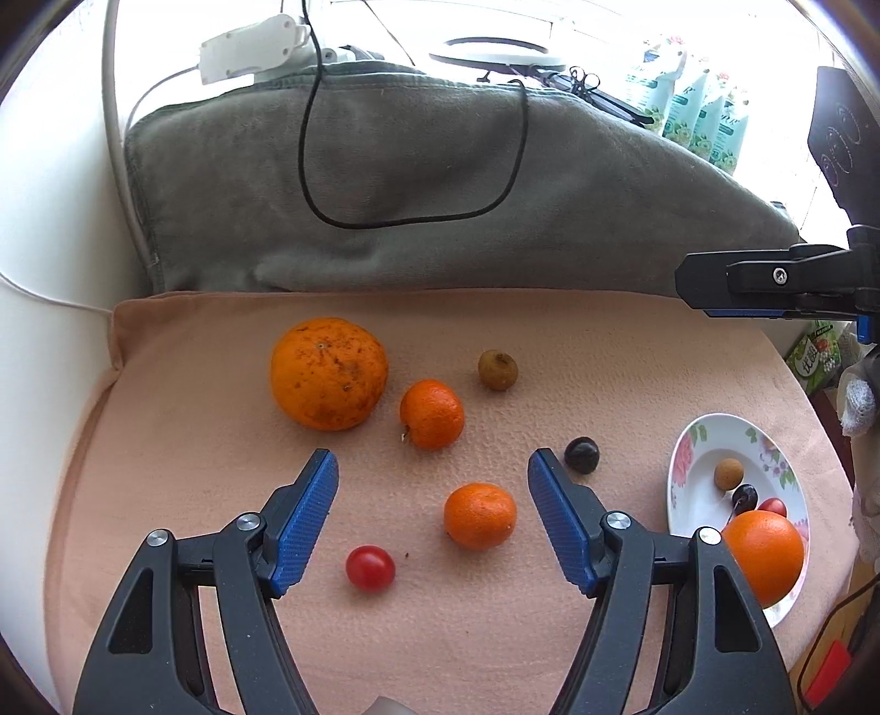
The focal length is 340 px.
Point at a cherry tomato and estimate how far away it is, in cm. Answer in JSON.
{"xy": [371, 569], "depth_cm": 13.8}
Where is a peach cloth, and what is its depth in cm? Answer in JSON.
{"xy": [187, 443], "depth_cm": 18.3}
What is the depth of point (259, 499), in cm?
16.8
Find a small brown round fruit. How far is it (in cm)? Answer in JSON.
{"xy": [499, 370], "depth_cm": 22.5}
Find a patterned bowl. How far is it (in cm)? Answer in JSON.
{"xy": [694, 502], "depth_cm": 17.1}
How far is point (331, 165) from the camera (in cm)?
20.2
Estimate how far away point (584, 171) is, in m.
0.21
